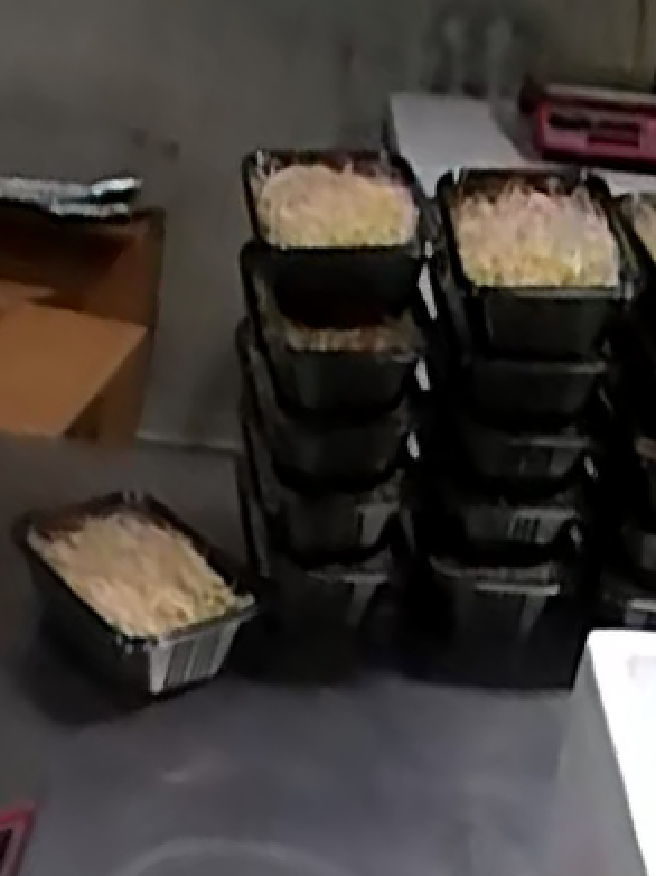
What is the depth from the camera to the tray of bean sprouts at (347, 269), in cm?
98.1
